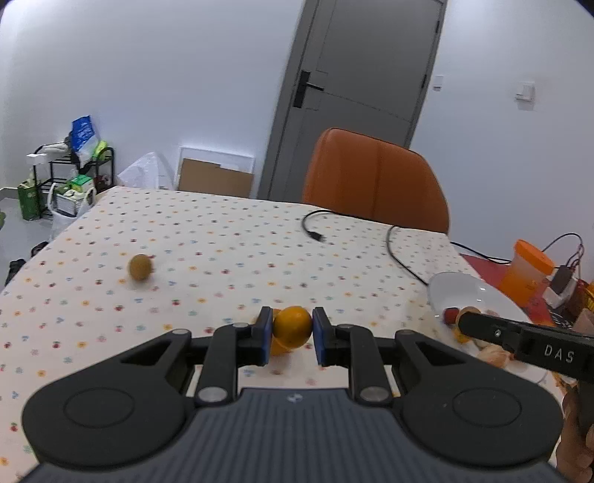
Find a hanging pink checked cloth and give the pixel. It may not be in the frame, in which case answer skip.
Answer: skip
